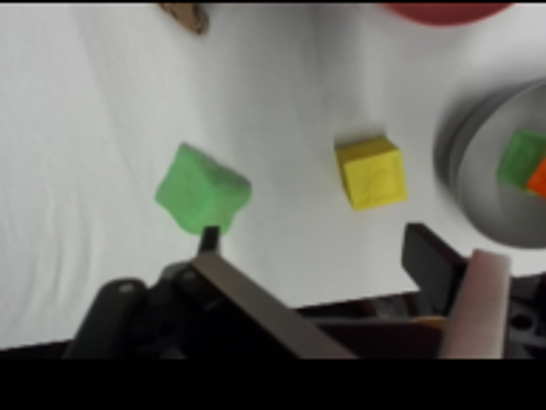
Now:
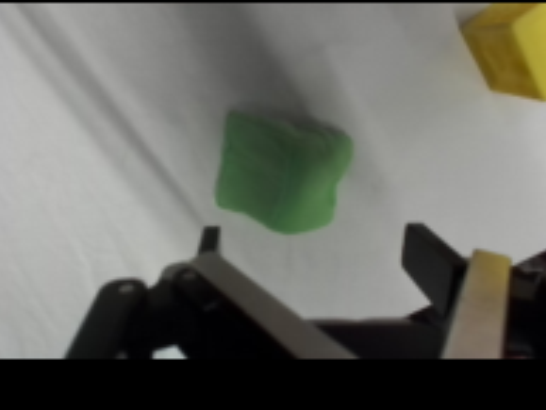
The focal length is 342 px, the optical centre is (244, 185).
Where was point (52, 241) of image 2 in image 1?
[34, 182]
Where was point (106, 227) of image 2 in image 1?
[75, 186]
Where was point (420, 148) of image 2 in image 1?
[293, 209]
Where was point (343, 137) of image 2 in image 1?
[247, 186]
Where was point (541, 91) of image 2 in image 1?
[354, 204]
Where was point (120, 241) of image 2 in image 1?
[81, 198]
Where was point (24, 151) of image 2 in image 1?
[39, 117]
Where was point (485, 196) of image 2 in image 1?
[325, 253]
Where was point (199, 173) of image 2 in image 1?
[151, 174]
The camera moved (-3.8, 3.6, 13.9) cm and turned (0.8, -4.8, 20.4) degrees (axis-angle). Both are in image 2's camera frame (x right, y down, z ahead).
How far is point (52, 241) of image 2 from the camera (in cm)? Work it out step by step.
Match in image 1: (34, 182)
Lens distortion: small
With the camera's turn undone = (34, 182) rotated by (-0.8, 4.8, -20.4) degrees = (83, 252)
Parallax in x = 83 - 52 = 31 px
Pixels from centre = 83 - 244 = -161 px
Depth = (focal length · move right - pixels from centre · move ahead) / parallax = (342 · (-3.8) - (-161) · 13.9) / 31 = (-1299.6 - (-2237.9)) / 31 = 938.3 / 31 = 30.3 cm
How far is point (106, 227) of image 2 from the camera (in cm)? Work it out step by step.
Match in image 1: (75, 186)
Lens distortion: small
With the camera's turn undone = (75, 186) rotated by (-0.8, 4.8, -20.4) degrees = (120, 242)
Parallax in y = 242 - 227 = 15 px
Pixels from centre = 242 - 185 = 57 px
Depth = (focal length · move down - pixels from centre · move ahead) / parallax = (342 · 3.6 - 57 · 13.9) / 15 = (1231.2 - 792.3) / 15 = 438.9 / 15 = 29.3 cm
